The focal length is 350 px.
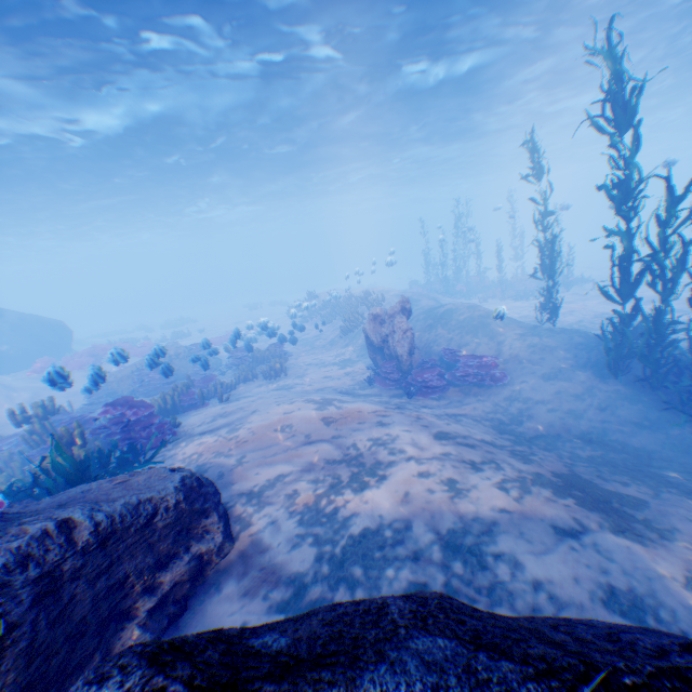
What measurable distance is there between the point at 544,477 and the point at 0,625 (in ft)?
18.5

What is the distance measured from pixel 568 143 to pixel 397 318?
40.3 m

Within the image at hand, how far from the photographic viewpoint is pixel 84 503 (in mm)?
3152

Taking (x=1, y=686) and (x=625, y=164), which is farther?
(x=625, y=164)

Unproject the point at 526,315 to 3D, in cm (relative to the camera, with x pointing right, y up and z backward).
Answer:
(947, 162, -1820)

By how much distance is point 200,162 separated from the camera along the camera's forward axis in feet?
80.1

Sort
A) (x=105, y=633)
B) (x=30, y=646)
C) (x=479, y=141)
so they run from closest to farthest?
(x=30, y=646) → (x=105, y=633) → (x=479, y=141)

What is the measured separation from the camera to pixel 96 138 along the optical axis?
59.6 feet

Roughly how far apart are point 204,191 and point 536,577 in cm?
3695

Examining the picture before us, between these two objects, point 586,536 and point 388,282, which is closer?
point 586,536

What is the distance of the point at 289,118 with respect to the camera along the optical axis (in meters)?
19.6

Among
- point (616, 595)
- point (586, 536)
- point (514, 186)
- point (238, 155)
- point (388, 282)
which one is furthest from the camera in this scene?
point (514, 186)

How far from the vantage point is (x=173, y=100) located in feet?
51.3

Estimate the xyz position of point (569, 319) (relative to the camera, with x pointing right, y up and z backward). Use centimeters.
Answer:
(1036, 123, -1605)

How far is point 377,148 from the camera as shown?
28125mm

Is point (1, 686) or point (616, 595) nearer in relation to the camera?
point (1, 686)

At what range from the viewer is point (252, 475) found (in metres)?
5.42

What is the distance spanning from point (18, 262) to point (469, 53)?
2889 inches

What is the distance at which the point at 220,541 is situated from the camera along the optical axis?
158 inches

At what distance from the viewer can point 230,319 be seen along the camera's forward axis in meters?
37.6

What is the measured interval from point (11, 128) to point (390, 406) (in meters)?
21.2

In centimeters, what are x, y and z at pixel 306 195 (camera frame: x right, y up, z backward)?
(-480, 1836, -4212)

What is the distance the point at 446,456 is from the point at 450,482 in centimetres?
66
